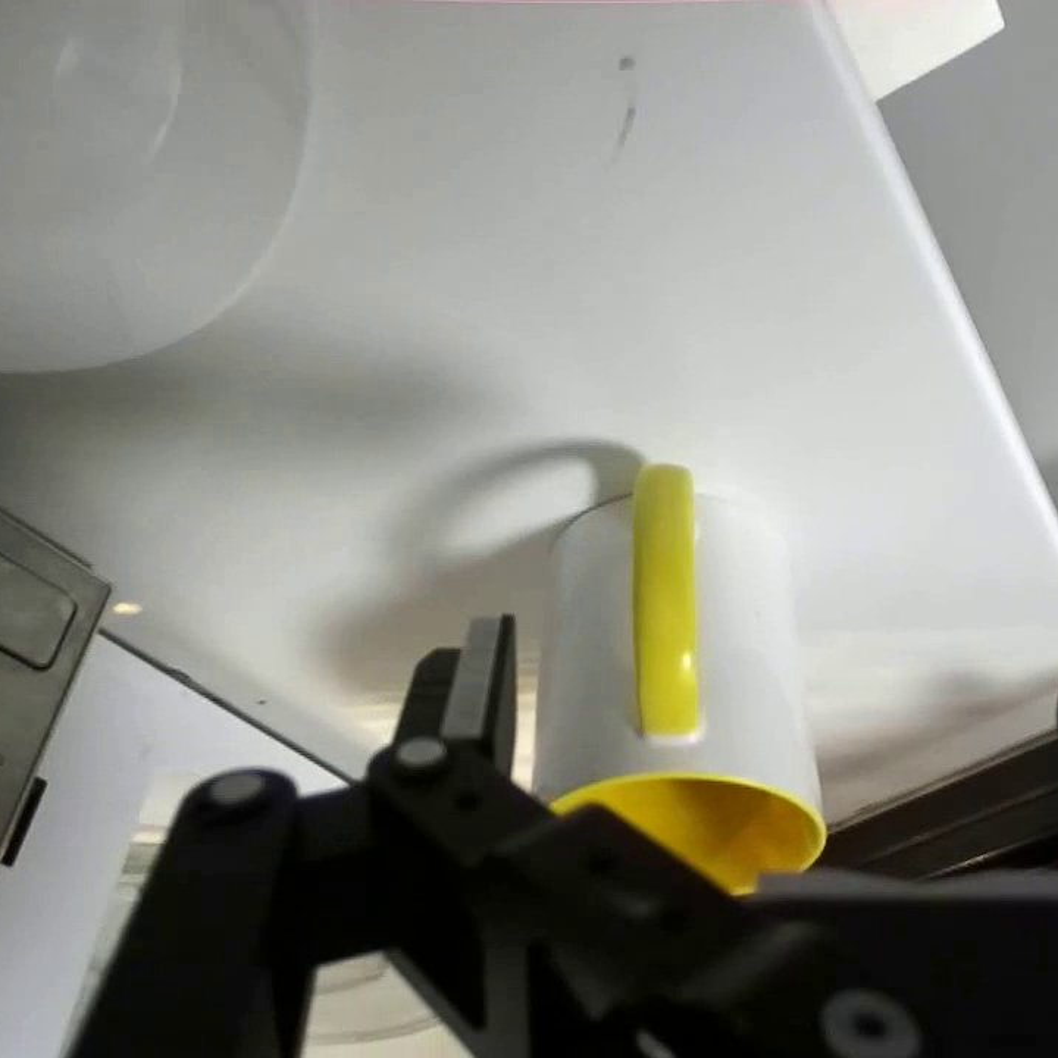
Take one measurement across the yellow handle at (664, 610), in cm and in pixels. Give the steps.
True size ≈ 7.2 cm
Edge pixels: (662, 464), (667, 735)
Size in the image = √((667 - 662)² + (735 - 464)²) = 271 px
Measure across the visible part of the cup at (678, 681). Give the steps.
True size ≈ 7.7 cm
Edge pixels: (537, 702), (799, 665)
Size in the image = √((799 - 537)² + (702 - 665)²) = 265 px
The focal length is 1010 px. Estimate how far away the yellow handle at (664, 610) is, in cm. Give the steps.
Distance = focal length × true size / size in the image = 1010 × 7.2 / 271 = 26.8 cm
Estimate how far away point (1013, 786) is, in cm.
38.9
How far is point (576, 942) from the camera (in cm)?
8.4
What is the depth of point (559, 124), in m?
0.221
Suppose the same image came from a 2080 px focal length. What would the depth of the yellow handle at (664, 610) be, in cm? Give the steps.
Distance = focal length × true size / size in the image = 2080 × 7.2 / 271 = 55.3 cm
